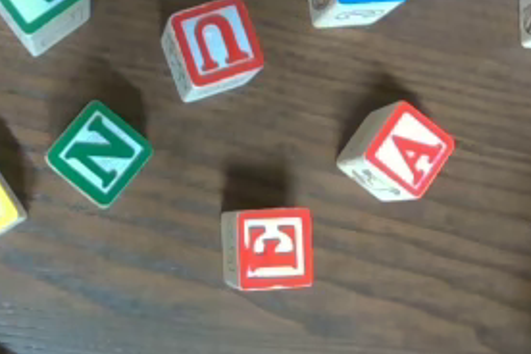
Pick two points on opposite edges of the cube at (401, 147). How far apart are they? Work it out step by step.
Physical size ≈ 3.9 cm
Edges: (368, 192), (426, 115)
Apparent size = √((426 - 368)² + (192 - 115)²) = 96 px
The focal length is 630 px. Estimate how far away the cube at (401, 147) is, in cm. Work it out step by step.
Distance from the camera = focal length · physical size / apparent size = 630 · 3.9 / 96 = 25.6 cm
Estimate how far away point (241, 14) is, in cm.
24.0
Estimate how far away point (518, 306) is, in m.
0.282
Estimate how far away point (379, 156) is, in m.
0.245
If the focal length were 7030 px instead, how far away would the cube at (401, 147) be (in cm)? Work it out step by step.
Distance from the camera = focal length · physical size / apparent size = 7030 · 3.9 / 96 = 285.6 cm
